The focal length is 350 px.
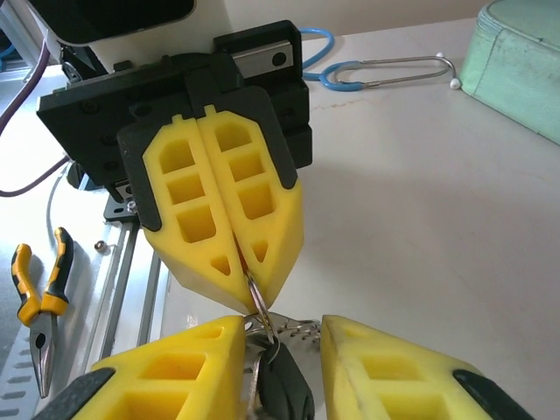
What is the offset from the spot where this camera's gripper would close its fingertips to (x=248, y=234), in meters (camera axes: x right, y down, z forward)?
(-0.010, -0.026, 0.008)

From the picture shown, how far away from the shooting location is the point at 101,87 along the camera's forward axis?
124mm

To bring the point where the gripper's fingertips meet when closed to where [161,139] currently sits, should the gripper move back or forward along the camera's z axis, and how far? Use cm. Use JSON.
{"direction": "forward", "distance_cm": 1.8}

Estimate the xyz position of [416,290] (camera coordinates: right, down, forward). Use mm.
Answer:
(113, 66, 281)

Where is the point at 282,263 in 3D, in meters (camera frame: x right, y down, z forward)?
(0.001, 0.016, 0.105)

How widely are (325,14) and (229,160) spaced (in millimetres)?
587

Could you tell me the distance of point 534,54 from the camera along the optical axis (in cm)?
34.8

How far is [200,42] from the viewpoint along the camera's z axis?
5.65 inches

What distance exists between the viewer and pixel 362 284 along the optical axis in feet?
0.95

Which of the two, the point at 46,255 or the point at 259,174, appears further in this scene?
the point at 46,255

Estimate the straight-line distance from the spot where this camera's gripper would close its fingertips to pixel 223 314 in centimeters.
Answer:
20.4

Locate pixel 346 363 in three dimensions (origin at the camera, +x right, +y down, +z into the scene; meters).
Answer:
(0.013, 0.030, 0.066)

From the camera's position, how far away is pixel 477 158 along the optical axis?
36.7 centimetres

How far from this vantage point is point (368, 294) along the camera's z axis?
284 mm

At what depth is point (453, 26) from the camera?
0.56 meters

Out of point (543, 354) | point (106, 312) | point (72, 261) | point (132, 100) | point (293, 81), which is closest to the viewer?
point (132, 100)

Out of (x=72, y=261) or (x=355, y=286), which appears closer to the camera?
(x=355, y=286)

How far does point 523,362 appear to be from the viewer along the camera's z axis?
0.785ft

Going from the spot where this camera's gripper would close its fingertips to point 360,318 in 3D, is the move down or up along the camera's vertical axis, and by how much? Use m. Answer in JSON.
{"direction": "down", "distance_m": 0.052}

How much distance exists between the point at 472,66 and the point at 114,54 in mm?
430

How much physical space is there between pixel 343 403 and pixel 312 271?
9.36 inches

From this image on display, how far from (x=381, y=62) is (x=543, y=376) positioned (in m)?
0.43

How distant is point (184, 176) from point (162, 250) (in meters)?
0.02

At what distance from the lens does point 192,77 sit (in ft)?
0.41

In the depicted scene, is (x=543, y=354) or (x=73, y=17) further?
(x=543, y=354)

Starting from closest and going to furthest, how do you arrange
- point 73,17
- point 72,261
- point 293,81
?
point 73,17 → point 293,81 → point 72,261

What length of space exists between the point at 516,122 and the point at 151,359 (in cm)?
46.2
